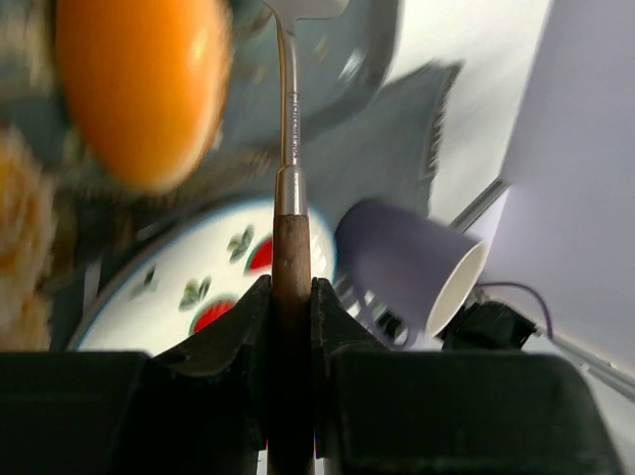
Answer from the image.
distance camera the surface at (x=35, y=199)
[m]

Approx. 0.083 meters.

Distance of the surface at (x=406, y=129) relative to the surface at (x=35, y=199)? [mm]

Approx. 292 millimeters.

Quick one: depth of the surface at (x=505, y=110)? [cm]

Approx. 52.4 centimeters.

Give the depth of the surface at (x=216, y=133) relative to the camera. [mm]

Approx. 200 millimeters.

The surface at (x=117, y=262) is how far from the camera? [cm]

Approx. 18.2 centimeters.

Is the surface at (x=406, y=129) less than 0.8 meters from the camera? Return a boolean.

True

